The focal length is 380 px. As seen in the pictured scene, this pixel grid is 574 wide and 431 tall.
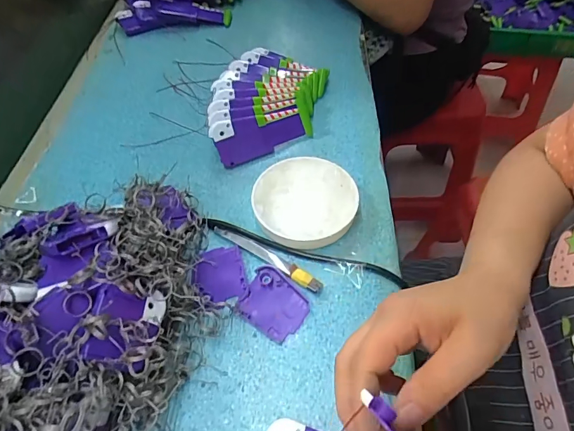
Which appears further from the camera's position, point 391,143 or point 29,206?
point 391,143

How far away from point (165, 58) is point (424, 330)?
543 millimetres

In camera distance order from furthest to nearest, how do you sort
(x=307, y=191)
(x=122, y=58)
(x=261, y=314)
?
(x=122, y=58)
(x=307, y=191)
(x=261, y=314)

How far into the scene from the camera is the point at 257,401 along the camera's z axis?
0.313 metres

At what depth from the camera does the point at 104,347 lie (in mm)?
280

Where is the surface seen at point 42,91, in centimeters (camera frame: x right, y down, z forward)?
(-60.2, -30.7, 97.0)

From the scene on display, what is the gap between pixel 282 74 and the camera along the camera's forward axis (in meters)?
0.507

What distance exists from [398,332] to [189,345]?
0.193 meters

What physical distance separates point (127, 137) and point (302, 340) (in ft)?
1.105

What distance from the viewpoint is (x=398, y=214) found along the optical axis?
1.088m

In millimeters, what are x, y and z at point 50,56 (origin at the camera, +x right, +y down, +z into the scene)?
(-552, -374, 913)

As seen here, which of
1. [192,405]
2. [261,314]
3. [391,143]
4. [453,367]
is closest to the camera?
[453,367]

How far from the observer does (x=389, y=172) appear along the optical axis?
1378 mm

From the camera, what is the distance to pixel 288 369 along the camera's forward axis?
1.067 feet

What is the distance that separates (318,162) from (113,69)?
36.9 cm

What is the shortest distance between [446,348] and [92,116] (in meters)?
0.512

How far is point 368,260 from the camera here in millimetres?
373

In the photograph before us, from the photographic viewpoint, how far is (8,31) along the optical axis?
0.852 meters

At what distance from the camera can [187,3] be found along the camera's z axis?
62.2cm

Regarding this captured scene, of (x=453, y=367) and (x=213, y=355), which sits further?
(x=213, y=355)

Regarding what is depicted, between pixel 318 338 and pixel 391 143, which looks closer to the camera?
pixel 318 338

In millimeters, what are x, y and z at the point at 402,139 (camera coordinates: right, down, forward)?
(275, -181, 892)

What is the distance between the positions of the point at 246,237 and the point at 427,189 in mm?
1162
